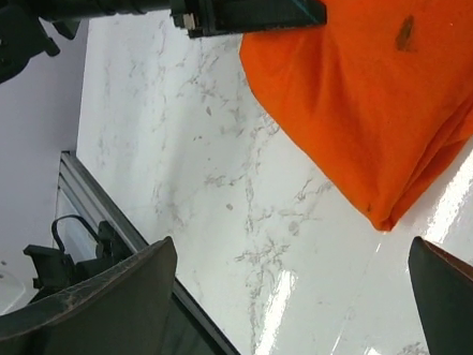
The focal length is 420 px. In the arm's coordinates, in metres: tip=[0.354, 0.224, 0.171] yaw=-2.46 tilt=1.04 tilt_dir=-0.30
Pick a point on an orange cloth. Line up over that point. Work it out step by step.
Orange cloth: at (418, 63)
Going straight down, the gripper lands at: (465, 212)
Error right in the image ≈ -0.014 m
Error up in the image ≈ 0.089 m
Image right, in the arm's axes = (cos(yaw), sin(yaw)) = (cos(-2.46), sin(-2.46)) = (-0.777, -0.630)
Image up, in the arm's axes = (-sin(yaw), cos(yaw)) = (0.630, -0.777)
Move = error right · image right + error up · image up = -0.014 · (-0.777, -0.630) + 0.089 · (0.630, -0.777) = (0.067, -0.060) m
Goal = tip + move = (0.354, 0.224) + (0.067, -0.060) = (0.421, 0.164) m
Length of the move = √(0.067² + (-0.060)²) = 0.090 m
Lined up already (within 0.02 m)? 0.090 ≥ 0.02, so no
